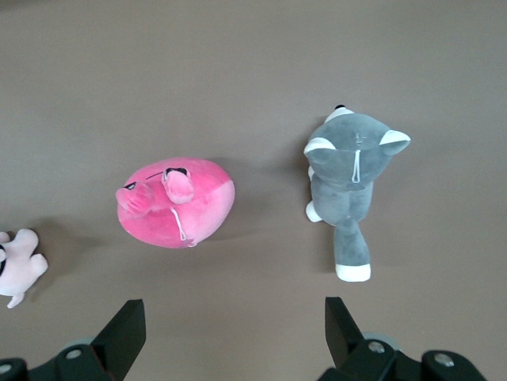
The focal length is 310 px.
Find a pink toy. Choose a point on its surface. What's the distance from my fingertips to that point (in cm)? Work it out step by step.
Where the fingertips would meet: at (235, 303), depth: about 16.4 cm
Pink toy: at (177, 200), depth: about 39.2 cm
Ahead = object depth - fingertip depth = 39.2 - 16.4 = 22.8 cm
Right of the fingertips: about -8.9 cm
Down from the fingertips: about -4.9 cm
Straight-line distance = sqrt(ahead^2 + right^2 + down^2) = sqrt(22.8^2 + (-8.9)^2 + (-4.9)^2) = 25.0 cm
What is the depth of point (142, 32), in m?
0.554
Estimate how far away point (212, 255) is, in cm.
59.0
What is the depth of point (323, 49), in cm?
54.4
